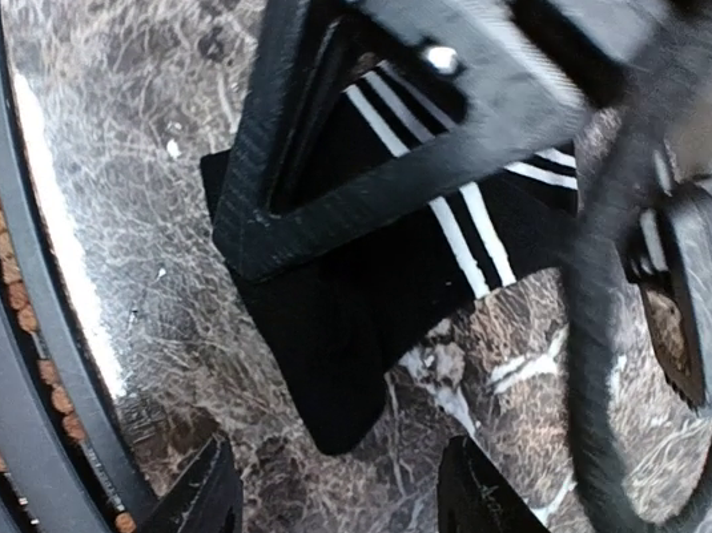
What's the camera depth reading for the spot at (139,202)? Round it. about 0.11 m
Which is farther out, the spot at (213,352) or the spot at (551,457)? the spot at (551,457)
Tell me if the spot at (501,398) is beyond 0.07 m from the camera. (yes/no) yes
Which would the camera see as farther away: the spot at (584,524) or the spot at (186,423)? the spot at (584,524)
